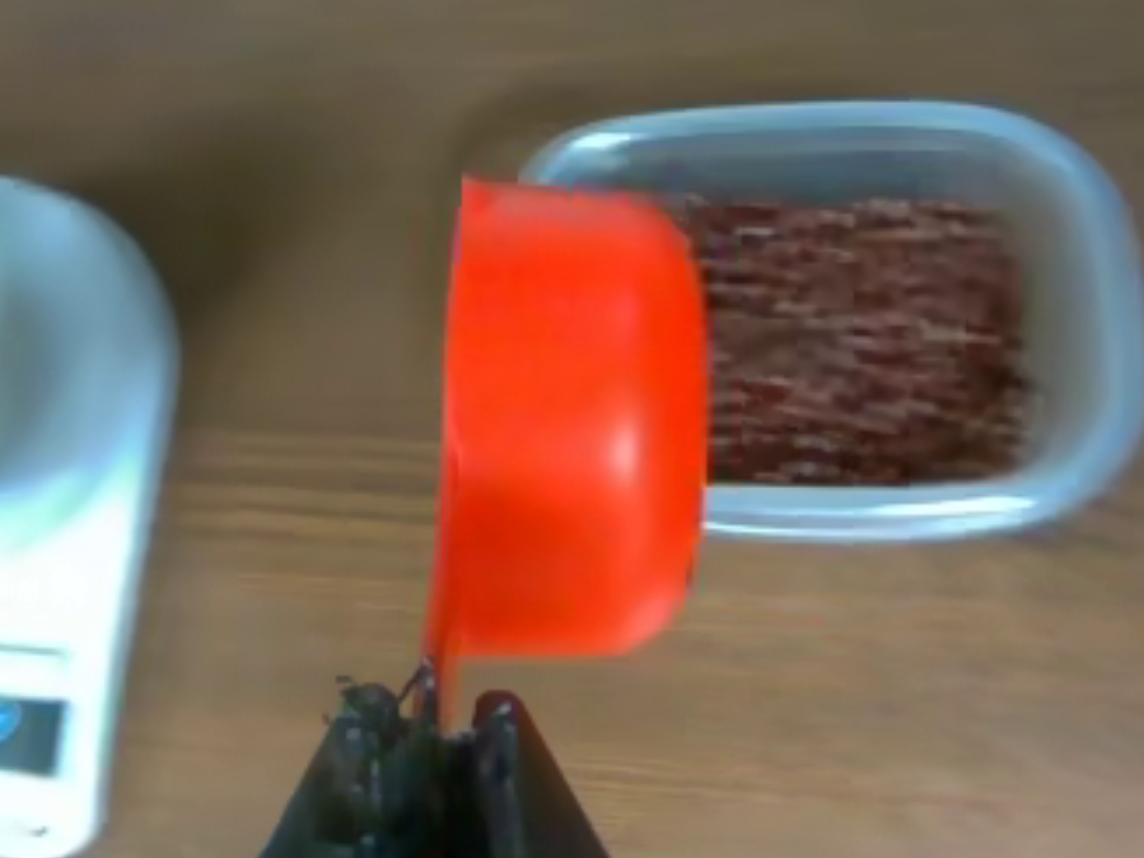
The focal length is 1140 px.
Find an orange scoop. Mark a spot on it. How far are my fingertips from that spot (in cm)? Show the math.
Where the fingertips would meet: at (449, 748), depth ≈ 9.5 cm
Orange scoop: at (575, 295), depth ≈ 10.1 cm
Ahead = object depth − fingertip depth = 10.1 − 9.5 = 0.6 cm
Right of the fingertips ≈ 1.1 cm
Down from the fingertips ≈ -3.8 cm
Straight-line distance = √(ahead² + right² + down²) = √(0.6² + 1.1² + (-3.8)²) = 4.0 cm
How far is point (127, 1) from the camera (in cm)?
47.6
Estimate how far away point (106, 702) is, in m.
0.356
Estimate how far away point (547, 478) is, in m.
0.096
